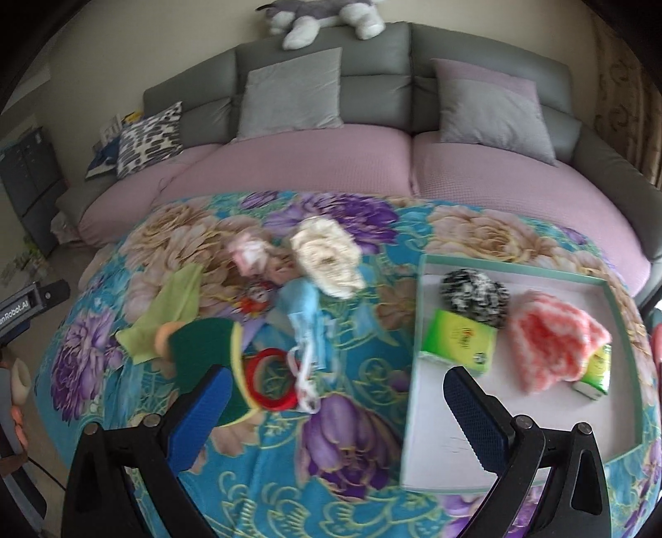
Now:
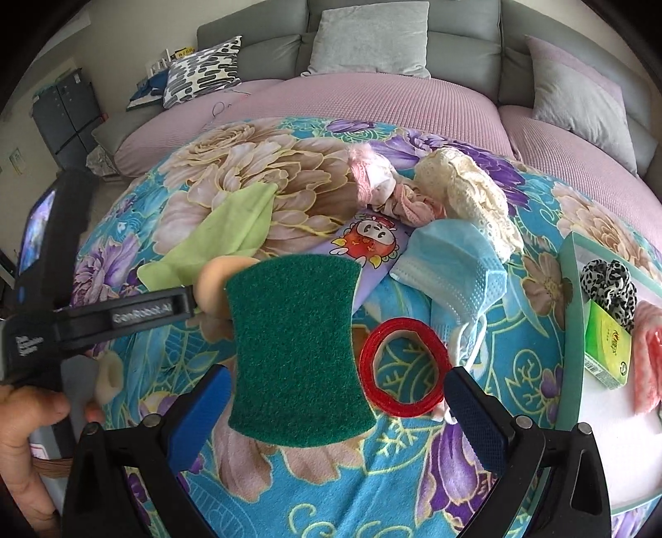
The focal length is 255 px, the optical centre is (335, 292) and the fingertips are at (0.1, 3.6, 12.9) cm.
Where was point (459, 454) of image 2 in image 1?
[323, 434]
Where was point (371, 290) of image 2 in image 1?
[255, 333]
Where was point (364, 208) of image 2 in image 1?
[252, 278]
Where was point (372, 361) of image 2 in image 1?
[253, 378]
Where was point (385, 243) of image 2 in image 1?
[262, 301]
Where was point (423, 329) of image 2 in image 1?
[282, 354]
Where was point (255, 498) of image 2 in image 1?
[199, 471]
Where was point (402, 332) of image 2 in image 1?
[271, 357]
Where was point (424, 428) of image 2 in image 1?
[296, 418]
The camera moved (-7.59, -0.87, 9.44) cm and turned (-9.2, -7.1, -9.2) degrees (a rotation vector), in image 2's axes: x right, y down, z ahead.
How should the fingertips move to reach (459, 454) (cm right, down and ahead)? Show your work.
Match in image 1: (323, 434)
Lens distortion: too large to triangulate
Depth: about 11.6 cm
Right of the camera: about 7.4 cm
Down from the camera: about 9.6 cm
From the fingertips = (right, down, depth) - fingertips = (7.4, 9.6, 11.6) - (0.1, 3.6, 12.9) = (7.3, 6.0, -1.3) cm
Between the fingers? no
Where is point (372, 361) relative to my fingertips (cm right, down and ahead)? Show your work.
Match in image 1: (253, 378)
Lens distortion: too large to triangulate
Depth: about 13.9 cm
Right of the camera: about 2.1 cm
Down from the camera: about 3.9 cm
From the fingertips = (right, down, depth) - fingertips = (2.1, 3.9, 13.9) - (0.1, 3.6, 12.9) = (2.0, 0.3, 1.0) cm
Between the fingers? maybe
